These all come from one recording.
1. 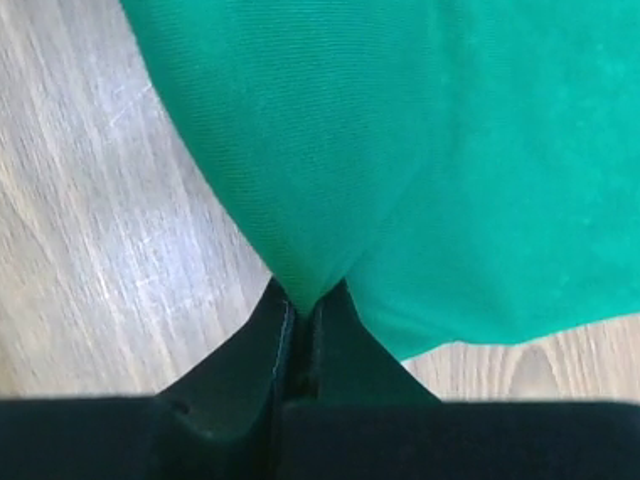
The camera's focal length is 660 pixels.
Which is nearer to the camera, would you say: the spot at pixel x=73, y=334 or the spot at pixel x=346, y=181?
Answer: The spot at pixel x=346, y=181, I think.
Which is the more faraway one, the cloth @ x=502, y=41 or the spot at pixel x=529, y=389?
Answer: The spot at pixel x=529, y=389 lies farther out.
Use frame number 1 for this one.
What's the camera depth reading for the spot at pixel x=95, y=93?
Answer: Looks like 18.7 cm.
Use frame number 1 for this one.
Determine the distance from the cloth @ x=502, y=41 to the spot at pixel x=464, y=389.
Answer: Just about 12.0 cm.
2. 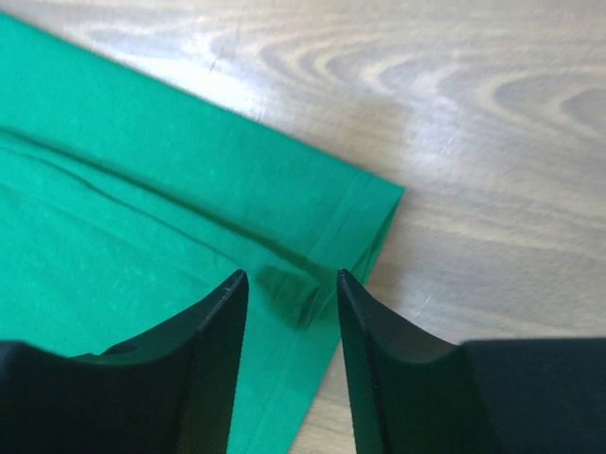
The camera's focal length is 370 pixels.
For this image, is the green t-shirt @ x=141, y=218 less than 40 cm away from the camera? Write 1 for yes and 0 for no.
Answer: 1
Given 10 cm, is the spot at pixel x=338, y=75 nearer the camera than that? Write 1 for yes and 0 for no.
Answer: 0
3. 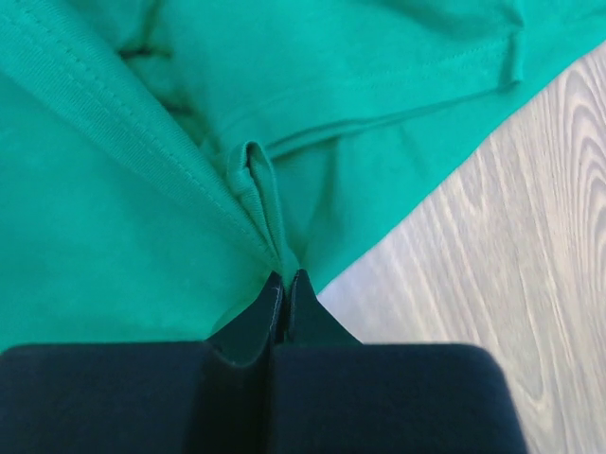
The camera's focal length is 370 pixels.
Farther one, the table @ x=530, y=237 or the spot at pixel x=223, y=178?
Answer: The table @ x=530, y=237 is the farther one.
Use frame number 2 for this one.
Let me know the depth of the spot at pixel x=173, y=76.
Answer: Roughly 16.2 cm from the viewpoint.
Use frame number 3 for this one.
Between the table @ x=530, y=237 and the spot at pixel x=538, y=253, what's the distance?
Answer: Close to 1.3 cm.
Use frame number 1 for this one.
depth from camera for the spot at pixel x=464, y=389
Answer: It's 23.3 cm away.
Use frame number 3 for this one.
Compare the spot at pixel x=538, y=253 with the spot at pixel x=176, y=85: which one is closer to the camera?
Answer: Closer: the spot at pixel x=176, y=85
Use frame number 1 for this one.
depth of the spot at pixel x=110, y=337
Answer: Approximately 21.6 cm.
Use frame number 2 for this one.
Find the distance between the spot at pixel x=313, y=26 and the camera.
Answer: It's roughly 14.9 cm from the lens.
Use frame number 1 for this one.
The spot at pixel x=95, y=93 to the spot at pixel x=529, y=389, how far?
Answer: 17.4 cm or so.
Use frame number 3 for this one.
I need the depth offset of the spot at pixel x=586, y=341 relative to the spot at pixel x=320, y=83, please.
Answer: Roughly 6.6 cm farther from the camera.
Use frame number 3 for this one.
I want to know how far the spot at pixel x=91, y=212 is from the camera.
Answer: It's roughly 18.0 cm from the lens.
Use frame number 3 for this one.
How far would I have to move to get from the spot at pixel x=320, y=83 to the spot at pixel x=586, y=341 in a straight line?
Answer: My estimate is 24.7 cm.
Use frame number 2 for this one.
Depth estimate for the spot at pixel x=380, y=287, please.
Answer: 16.8 cm.
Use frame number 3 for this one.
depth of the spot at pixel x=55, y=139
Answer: About 17.2 cm.
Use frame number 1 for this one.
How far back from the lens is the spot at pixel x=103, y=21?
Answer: Estimated at 18.0 cm.
